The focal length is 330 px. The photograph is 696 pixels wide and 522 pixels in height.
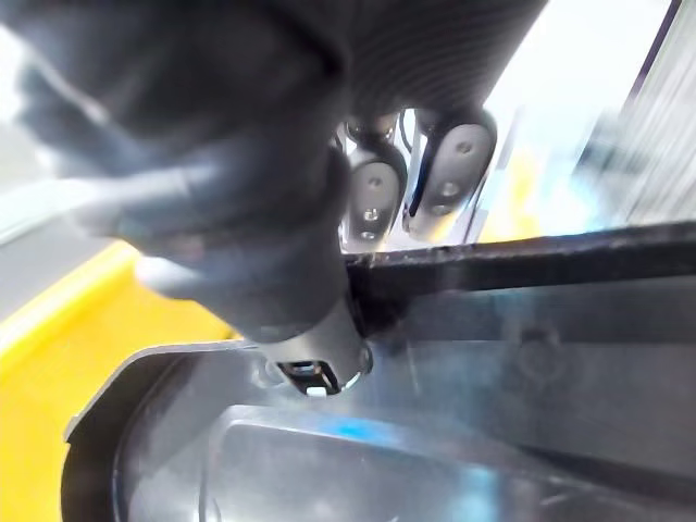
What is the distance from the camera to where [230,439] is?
0.165 metres

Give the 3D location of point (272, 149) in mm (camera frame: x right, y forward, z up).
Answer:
(-10, 49, 19)

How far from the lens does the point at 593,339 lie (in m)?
0.096

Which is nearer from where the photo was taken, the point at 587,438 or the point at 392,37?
the point at 392,37

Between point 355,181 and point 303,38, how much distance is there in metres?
0.049

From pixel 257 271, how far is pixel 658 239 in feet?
0.329

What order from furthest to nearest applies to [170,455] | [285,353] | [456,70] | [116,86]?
[170,455] → [285,353] → [456,70] → [116,86]

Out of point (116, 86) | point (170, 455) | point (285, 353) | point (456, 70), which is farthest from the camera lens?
point (170, 455)

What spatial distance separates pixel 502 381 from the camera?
0.337 ft

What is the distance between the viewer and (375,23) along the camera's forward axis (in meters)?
0.052

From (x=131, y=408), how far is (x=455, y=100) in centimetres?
24.1

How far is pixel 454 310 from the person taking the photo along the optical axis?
10.8 cm

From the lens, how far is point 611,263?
0.089 meters

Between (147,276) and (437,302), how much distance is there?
0.083 m

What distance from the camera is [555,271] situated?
0.305ft

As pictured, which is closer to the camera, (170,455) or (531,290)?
(531,290)

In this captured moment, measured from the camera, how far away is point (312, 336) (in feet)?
0.280

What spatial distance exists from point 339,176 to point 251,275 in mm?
26

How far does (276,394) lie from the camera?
0.146 metres

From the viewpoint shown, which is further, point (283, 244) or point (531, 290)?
point (531, 290)

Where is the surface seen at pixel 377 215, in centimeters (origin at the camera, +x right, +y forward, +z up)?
(1.2, 10.1, 1.8)

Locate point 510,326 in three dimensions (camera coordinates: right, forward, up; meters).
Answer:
(0.054, 0.104, -0.016)

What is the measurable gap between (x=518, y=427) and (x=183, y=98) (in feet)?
0.381
